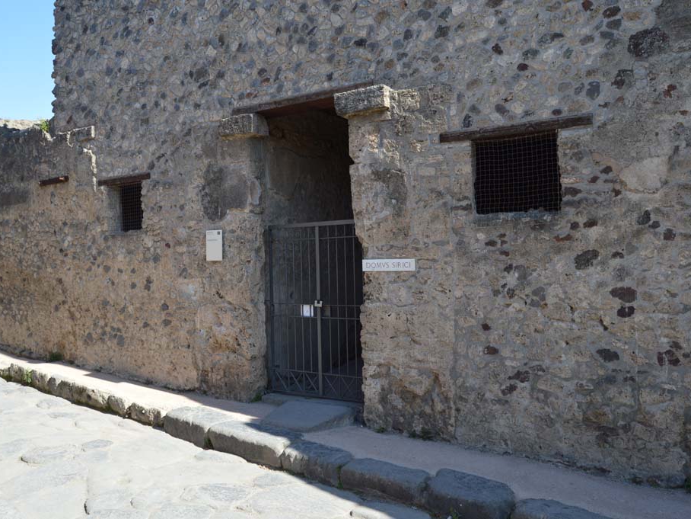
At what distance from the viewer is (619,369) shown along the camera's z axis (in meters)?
4.12

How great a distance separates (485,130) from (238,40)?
2.78 metres

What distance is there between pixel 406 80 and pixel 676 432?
10.7 ft

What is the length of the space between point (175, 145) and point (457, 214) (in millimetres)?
3349

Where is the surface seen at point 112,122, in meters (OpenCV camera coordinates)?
(-2.78, -1.63, 7.01)

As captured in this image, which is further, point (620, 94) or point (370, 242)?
point (370, 242)

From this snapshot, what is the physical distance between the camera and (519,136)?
456 cm

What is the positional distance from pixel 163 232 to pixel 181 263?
0.43 m

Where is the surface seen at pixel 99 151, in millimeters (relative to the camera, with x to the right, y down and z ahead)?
(-2987, -1311, 7140)

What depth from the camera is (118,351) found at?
7018mm

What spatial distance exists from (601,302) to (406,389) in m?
1.66

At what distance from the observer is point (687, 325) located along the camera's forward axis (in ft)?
12.9

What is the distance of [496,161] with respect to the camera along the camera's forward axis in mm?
4781

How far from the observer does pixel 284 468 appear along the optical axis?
4.37m

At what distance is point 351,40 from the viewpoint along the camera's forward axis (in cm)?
521

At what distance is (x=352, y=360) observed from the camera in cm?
758

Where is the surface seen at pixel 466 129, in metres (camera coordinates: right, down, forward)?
(0.94, -1.01, 4.67)

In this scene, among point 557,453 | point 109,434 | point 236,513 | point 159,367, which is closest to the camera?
point 236,513

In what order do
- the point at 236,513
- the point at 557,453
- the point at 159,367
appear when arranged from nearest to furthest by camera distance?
the point at 236,513
the point at 557,453
the point at 159,367

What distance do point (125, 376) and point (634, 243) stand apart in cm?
559

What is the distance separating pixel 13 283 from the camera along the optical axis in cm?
836

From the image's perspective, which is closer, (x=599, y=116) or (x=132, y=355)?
(x=599, y=116)

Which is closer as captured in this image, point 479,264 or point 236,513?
point 236,513
